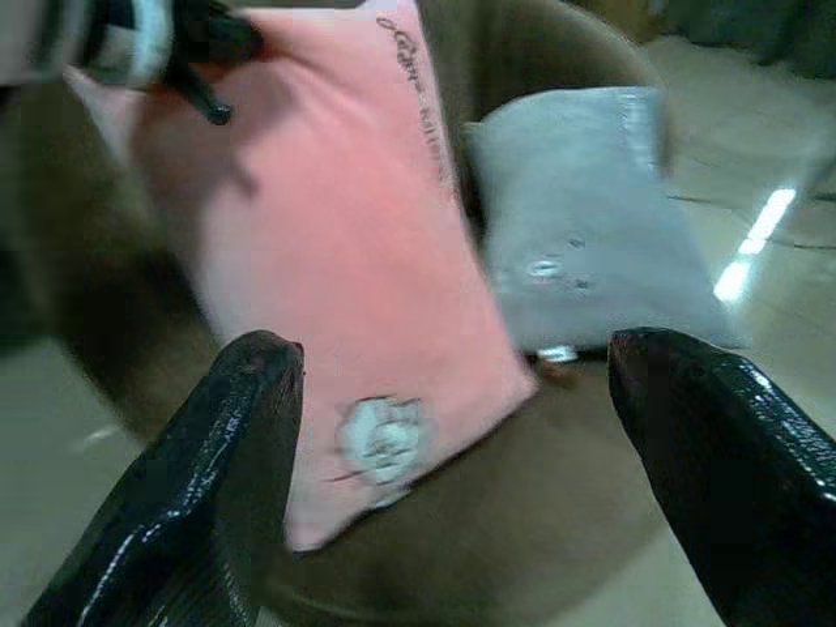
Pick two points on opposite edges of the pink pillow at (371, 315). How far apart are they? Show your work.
Physical size ~ 35.6 cm
Edges: (255, 63), (440, 463)
Size in pixels = sqrt((440 - 255)**2 + (463 - 63)**2) = 441 px
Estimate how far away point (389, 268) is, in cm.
41.9
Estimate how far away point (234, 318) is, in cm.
39.4
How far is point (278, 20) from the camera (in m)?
0.349
